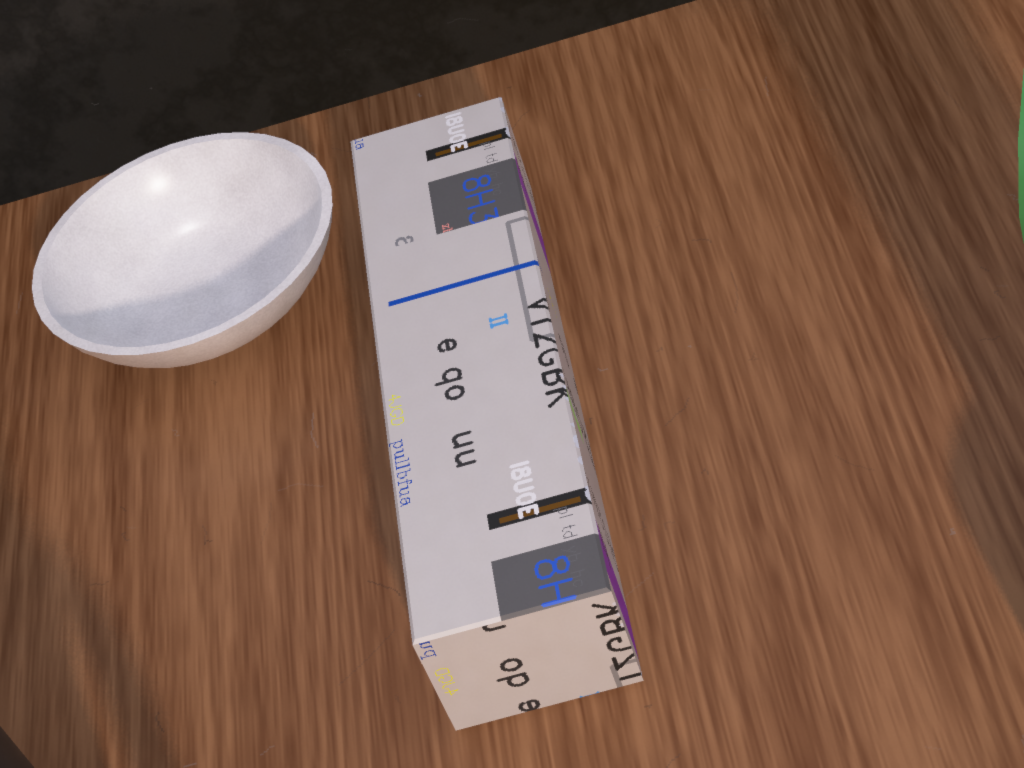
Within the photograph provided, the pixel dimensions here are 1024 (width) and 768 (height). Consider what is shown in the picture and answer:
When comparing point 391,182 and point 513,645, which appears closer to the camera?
point 513,645

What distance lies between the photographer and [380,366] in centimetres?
46.9

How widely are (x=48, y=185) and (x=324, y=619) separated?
54.0cm

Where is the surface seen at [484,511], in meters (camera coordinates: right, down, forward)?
(-0.006, 0.029, 0.428)

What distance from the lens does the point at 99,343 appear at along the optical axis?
538mm

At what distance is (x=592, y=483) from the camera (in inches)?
17.59

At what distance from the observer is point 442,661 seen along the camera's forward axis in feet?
1.359

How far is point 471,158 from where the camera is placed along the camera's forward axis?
515mm

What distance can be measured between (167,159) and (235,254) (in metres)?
0.037

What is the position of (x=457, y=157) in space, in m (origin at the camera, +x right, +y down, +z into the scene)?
(-0.015, -0.062, 0.517)

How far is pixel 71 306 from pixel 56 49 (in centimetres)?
38.0

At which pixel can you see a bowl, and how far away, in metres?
[186,251], 0.572 metres

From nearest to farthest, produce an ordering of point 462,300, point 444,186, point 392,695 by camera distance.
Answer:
1. point 392,695
2. point 462,300
3. point 444,186

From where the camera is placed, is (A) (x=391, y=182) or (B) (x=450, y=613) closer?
(B) (x=450, y=613)

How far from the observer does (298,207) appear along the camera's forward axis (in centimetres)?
55.8

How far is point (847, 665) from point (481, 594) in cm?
8.4

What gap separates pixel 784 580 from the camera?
1.442 ft

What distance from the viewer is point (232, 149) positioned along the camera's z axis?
0.569 metres
